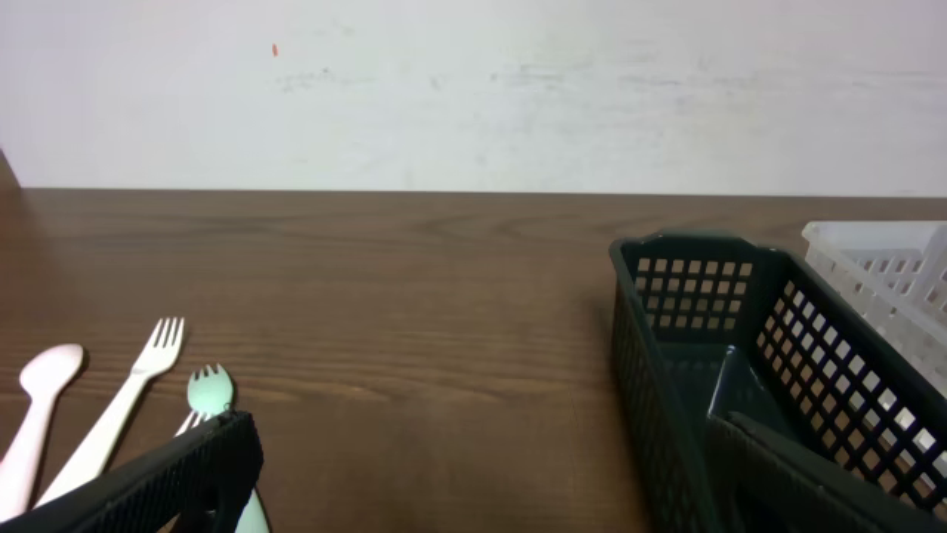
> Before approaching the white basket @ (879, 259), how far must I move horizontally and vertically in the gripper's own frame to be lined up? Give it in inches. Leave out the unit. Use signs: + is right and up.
(12.4, -3.3)
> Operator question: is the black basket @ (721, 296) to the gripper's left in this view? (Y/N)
N
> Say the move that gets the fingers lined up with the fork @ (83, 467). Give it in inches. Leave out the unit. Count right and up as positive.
(-8.8, -5.9)
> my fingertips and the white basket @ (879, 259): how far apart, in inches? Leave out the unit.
16.5
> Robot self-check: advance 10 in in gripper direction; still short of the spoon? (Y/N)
N
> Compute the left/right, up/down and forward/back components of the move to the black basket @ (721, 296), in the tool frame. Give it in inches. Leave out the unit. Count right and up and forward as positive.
(7.1, -4.0, 9.4)
